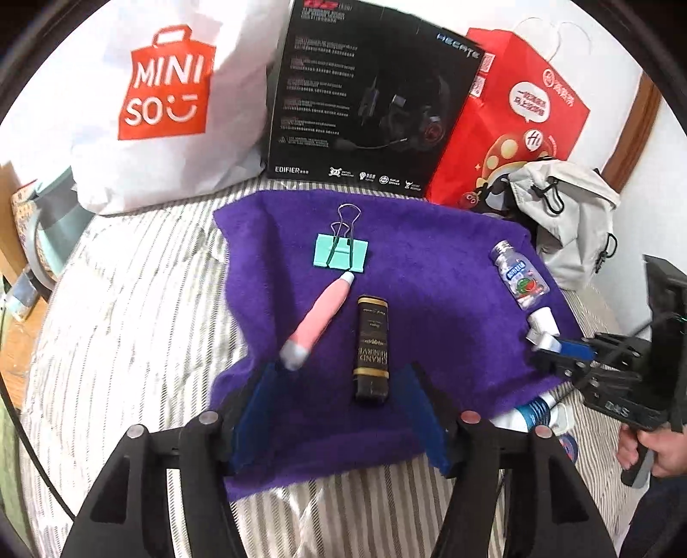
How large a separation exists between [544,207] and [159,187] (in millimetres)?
436

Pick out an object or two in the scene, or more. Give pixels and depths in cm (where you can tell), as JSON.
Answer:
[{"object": "red bag", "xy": [515, 112], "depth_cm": 20.3}, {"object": "pink tube", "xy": [320, 316], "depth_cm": 17.4}, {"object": "teal binder clip", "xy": [341, 253], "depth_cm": 21.1}, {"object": "purple towel", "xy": [430, 275], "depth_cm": 23.6}, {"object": "white shopping bag", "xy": [163, 99]}, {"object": "black headset box", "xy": [365, 95], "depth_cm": 21.4}]

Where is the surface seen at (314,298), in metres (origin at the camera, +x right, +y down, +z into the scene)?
(-0.019, 0.000, 0.196)

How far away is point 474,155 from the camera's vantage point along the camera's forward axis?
26.3 centimetres

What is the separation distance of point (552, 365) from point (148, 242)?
381 millimetres

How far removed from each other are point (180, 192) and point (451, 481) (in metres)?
0.342

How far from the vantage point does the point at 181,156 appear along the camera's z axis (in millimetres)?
179

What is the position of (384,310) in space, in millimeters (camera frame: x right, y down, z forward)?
(33, 9, 191)

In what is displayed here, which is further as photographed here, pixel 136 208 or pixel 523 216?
pixel 523 216

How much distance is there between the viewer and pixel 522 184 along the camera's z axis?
0.841 ft

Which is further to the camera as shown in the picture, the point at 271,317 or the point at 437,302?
the point at 437,302

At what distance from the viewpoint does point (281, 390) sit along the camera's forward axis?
0.147 m

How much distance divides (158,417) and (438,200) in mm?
380

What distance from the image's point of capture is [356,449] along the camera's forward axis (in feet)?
0.374

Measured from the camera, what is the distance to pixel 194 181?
0.705 feet

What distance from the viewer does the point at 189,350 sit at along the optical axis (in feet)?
0.515

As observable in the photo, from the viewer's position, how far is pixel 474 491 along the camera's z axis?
0.045 meters

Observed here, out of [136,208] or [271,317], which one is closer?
[271,317]
